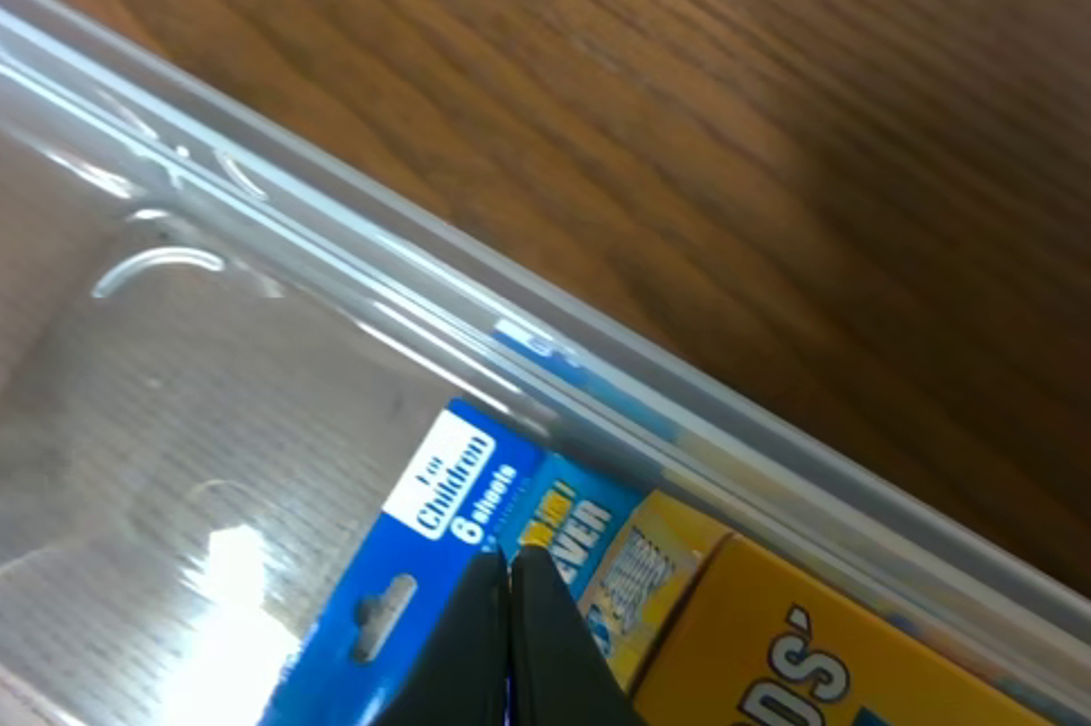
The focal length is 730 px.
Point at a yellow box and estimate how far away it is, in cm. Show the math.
Pixel: (668, 535)
Edges: (603, 559), (673, 605)
Apparent span = sqrt((673 - 603)**2 + (605 - 559)**2) = 84 px
Actual span ~ 1.5 cm
Distance from the camera = focal length * actual span / apparent span = 730 * 1.5 / 84 = 13.0 cm
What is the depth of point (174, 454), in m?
0.17
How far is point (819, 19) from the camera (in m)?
0.19
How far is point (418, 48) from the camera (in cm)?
18.6
